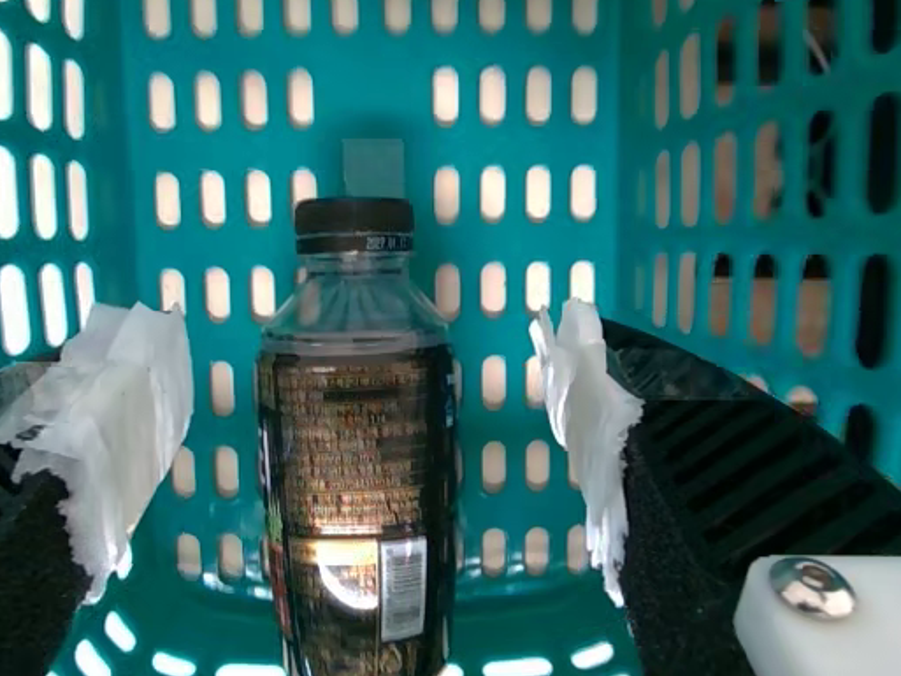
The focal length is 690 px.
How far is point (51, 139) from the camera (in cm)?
21.9
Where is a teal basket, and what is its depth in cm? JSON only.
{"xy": [99, 109], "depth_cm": 24.6}
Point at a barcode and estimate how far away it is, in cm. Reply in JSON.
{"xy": [403, 557], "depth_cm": 21.5}
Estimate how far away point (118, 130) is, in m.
0.26
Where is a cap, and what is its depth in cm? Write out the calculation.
Pixel: (332, 225)
Edges: (295, 226), (413, 223)
Apparent size = sqrt((413 - 295)^2 + (226 - 223)^2) = 118 px
Actual size: about 3.9 cm
Depth = focal length * actual size / apparent size = 690 * 3.9 / 118 = 22.8 cm
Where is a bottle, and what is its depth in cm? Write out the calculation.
Pixel: (357, 378)
Edges: (260, 450), (455, 450)
Apparent size = 455 - 260 = 195 px
Actual size: about 6.3 cm
Depth = focal length * actual size / apparent size = 690 * 6.3 / 195 = 22.3 cm
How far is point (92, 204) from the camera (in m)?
0.24
